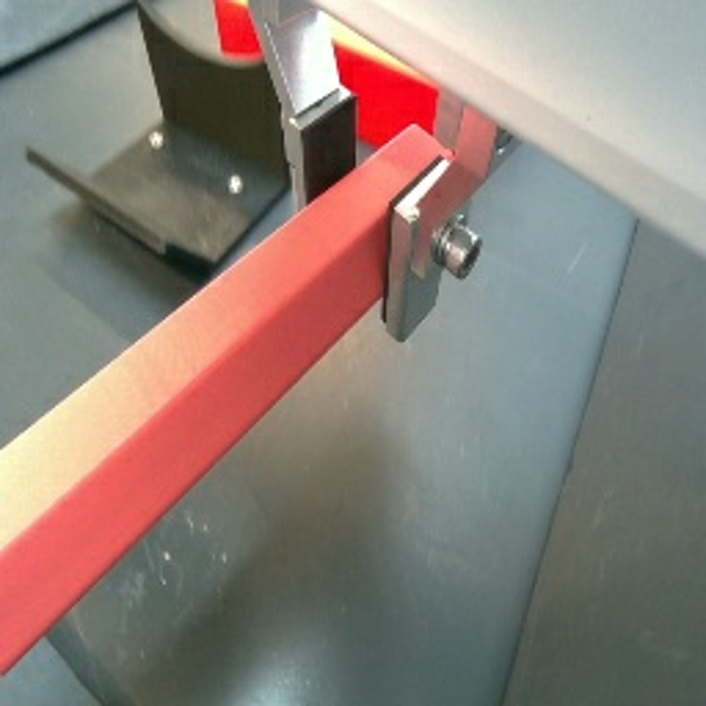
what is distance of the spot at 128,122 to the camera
34 centimetres
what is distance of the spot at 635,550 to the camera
15 centimetres
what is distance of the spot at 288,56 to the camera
13 centimetres
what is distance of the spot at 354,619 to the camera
17 centimetres
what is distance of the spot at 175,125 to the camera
32 centimetres
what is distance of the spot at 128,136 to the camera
33 centimetres
